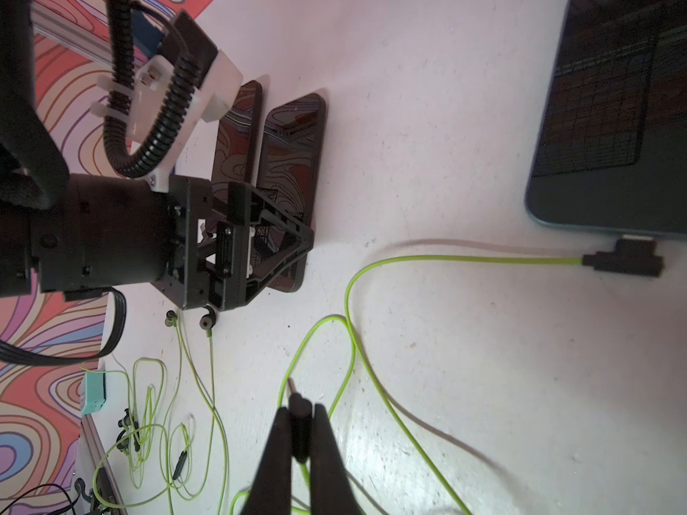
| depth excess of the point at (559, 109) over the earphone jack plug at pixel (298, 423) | 6cm |
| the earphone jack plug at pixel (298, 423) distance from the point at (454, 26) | 21cm |
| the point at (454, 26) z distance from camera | 18cm |
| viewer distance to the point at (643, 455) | 12cm |
